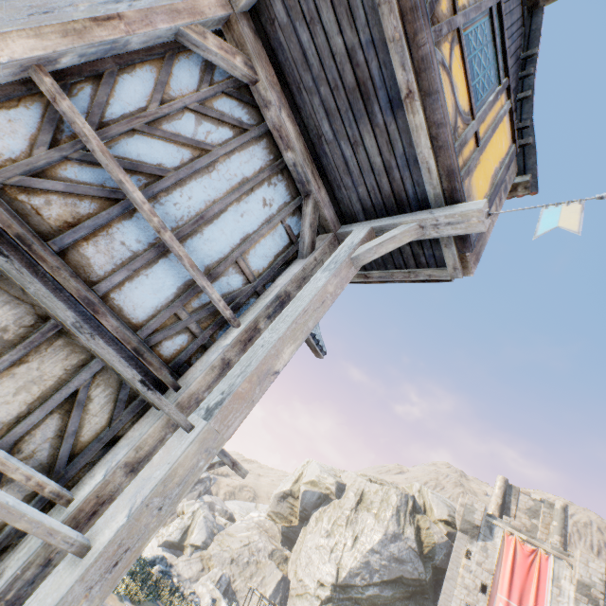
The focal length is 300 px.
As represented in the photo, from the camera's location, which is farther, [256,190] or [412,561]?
[412,561]

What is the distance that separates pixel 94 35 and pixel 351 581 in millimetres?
34419

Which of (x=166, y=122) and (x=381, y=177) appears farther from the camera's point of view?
(x=381, y=177)

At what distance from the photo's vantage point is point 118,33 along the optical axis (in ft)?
7.54

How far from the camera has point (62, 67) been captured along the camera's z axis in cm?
225

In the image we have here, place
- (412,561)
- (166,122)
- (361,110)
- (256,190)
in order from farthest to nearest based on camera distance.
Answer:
(412,561), (256,190), (361,110), (166,122)

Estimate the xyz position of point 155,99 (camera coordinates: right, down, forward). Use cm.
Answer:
(-137, -189, 282)

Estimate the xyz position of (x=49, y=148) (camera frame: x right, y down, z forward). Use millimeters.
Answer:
(-1941, -1187, 2322)

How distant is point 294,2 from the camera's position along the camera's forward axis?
283 cm

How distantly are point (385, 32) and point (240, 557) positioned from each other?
127ft

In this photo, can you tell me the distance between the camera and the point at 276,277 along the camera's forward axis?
13.0ft

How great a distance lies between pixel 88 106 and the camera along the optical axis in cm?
249

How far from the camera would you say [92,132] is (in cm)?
229

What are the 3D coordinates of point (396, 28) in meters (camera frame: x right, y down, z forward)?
(0.77, -2.28, 2.52)

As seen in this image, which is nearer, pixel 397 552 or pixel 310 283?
pixel 310 283

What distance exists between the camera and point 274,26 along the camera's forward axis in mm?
3064

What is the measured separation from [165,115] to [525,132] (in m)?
6.02

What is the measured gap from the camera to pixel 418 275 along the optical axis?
4059 millimetres

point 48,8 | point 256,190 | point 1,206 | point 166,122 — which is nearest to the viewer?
point 48,8

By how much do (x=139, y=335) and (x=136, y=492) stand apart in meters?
1.28

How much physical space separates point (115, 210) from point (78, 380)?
1.45m

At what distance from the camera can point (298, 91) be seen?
337cm

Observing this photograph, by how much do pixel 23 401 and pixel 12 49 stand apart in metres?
2.36
